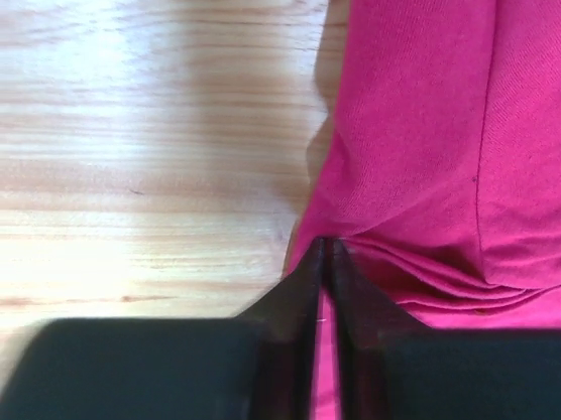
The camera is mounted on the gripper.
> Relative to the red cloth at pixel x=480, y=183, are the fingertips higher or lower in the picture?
lower
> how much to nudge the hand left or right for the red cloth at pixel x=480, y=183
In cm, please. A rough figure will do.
5 right
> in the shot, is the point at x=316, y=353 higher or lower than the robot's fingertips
lower
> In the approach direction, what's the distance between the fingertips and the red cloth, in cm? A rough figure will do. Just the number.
1
